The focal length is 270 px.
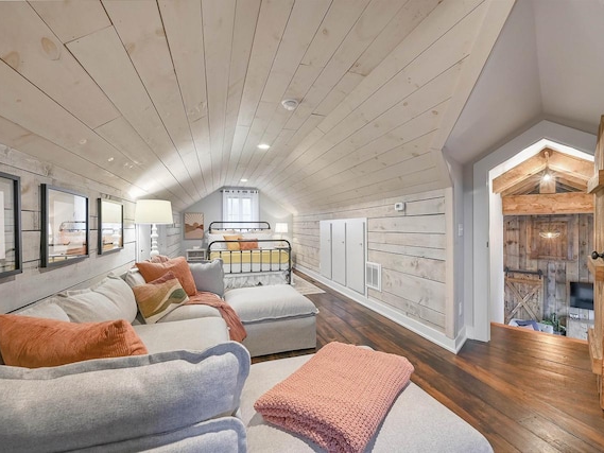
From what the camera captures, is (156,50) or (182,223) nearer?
(156,50)

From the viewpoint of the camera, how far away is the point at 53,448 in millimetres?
543

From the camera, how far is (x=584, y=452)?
142cm

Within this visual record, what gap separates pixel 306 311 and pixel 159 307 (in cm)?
123

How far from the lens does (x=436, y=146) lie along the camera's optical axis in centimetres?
222

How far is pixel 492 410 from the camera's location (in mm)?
1741

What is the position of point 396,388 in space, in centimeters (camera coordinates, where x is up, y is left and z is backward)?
(-62, -36, -103)

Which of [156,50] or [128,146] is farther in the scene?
[128,146]

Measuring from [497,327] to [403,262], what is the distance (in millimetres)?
1326

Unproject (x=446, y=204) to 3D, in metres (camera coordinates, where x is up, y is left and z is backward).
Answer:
(0.21, -1.39, -2.61)

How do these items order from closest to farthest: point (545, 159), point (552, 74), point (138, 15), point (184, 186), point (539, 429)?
point (138, 15) → point (539, 429) → point (552, 74) → point (545, 159) → point (184, 186)

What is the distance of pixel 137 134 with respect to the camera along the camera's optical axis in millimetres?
1802

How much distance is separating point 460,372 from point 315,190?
10.9ft

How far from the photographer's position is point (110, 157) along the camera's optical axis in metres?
1.93

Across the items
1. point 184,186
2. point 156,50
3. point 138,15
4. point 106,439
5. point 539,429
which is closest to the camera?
point 106,439

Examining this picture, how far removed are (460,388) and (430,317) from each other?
891 millimetres

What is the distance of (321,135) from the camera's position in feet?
9.75

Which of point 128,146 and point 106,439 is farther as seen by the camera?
point 128,146

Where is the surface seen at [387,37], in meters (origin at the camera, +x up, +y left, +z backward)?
(1.08, -0.49, -1.56)

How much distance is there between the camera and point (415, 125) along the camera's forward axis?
2144 mm

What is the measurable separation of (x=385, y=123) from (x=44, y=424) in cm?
247

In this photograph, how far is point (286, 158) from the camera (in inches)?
161

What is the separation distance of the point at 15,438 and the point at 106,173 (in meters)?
2.14
